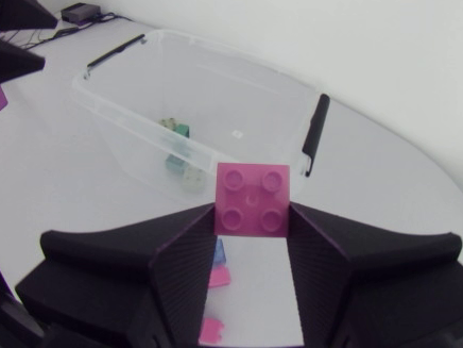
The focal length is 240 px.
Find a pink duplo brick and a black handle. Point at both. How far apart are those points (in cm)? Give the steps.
Pink duplo brick: at (255, 198), depth ≈ 9.9 cm
Black handle: at (314, 133), depth ≈ 22.3 cm
Gap across the image ≈ 6.5 cm
Depth gap = 22.3 - 9.9 = 12.4 cm
Total distance = √(gap across the image² + depth gap²) = √(6.5² + 12.4²) = 14.0 cm
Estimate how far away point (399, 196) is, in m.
0.42
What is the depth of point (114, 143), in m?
0.28
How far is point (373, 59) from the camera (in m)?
0.49
